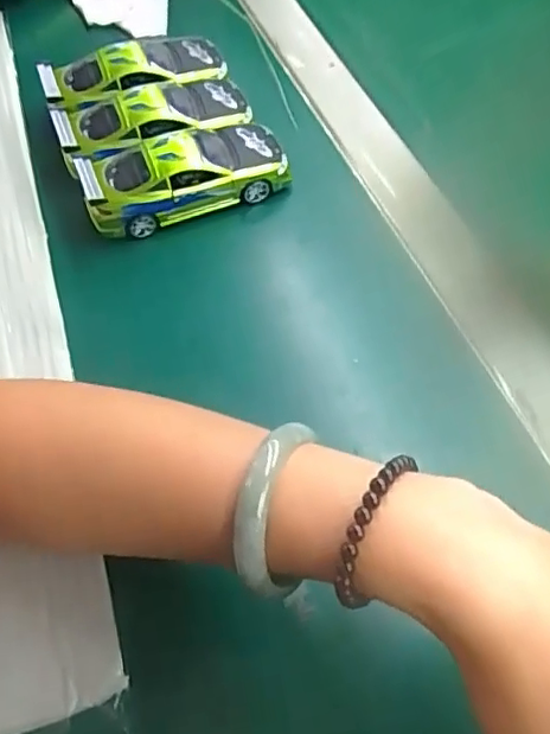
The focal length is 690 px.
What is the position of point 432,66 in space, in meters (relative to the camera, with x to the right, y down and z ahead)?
(0.124, -0.238, 0.548)

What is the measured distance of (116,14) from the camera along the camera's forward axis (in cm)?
54.2

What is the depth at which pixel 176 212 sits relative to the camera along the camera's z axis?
0.423 metres

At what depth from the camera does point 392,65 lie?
554 mm

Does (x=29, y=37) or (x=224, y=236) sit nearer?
(x=224, y=236)

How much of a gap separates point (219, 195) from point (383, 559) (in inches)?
10.82

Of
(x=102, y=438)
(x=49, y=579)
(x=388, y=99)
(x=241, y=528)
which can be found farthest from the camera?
(x=388, y=99)

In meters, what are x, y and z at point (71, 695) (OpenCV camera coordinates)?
(-0.087, 0.140, 0.293)

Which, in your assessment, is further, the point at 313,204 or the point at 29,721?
the point at 313,204

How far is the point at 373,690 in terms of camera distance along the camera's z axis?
30.3 centimetres

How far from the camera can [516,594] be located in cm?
21.0

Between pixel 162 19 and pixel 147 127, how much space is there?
186 millimetres

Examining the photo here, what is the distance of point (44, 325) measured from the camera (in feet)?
1.302

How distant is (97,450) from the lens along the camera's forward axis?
0.867ft

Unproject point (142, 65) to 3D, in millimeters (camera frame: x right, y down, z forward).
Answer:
(-90, -206, 459)

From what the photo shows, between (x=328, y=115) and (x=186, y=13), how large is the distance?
0.548 feet

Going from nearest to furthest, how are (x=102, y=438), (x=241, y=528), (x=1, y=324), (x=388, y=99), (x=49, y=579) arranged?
(x=241, y=528), (x=102, y=438), (x=49, y=579), (x=1, y=324), (x=388, y=99)

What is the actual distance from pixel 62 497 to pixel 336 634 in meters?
0.137

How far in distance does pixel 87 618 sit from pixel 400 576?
15.6 cm

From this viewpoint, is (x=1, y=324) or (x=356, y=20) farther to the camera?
(x=356, y=20)

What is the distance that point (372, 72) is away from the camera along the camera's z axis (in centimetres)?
55.7

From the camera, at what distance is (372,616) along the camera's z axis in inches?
12.34

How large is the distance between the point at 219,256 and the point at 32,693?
0.255 metres
